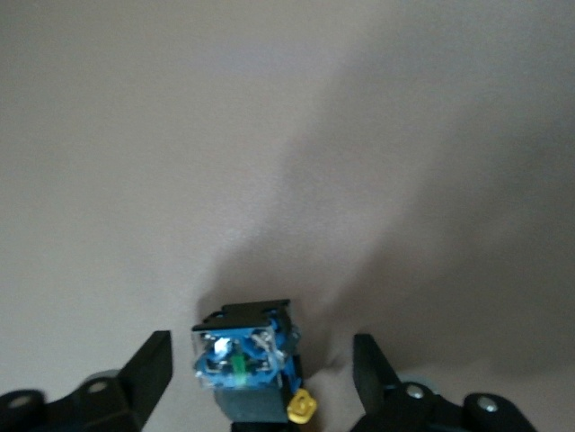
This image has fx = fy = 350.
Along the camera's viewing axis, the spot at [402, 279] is 13.8 cm out.
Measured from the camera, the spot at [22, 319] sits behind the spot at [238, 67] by 5.3 cm.
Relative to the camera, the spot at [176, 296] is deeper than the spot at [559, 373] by 4.2 cm.
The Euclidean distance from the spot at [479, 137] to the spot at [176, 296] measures 14.7 cm.
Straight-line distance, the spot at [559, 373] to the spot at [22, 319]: 26.4 cm.
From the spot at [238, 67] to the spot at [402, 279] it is 11.1 cm.
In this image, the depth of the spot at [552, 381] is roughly 12.7 cm.
